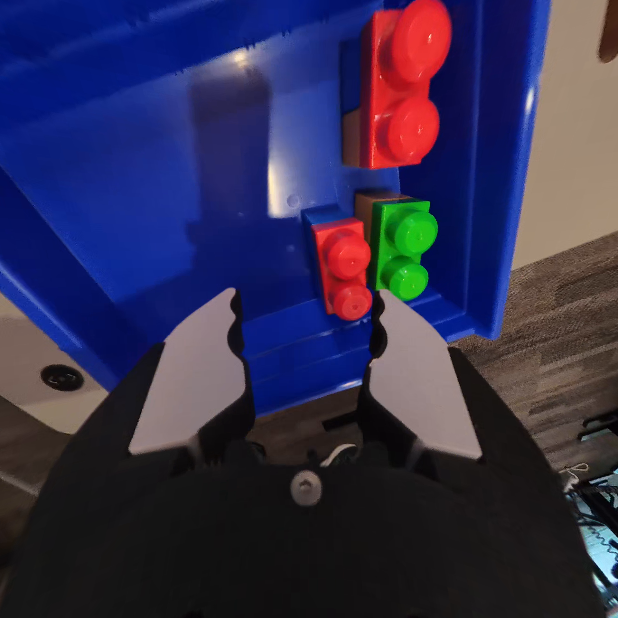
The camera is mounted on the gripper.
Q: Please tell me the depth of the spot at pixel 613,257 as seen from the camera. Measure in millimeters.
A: 1232 mm
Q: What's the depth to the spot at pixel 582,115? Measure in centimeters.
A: 20.7 cm
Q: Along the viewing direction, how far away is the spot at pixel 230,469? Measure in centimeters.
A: 5.2 cm
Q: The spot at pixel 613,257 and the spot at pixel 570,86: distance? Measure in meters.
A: 1.624 m
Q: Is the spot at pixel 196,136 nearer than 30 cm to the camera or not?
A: yes
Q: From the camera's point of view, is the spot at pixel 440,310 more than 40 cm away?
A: no
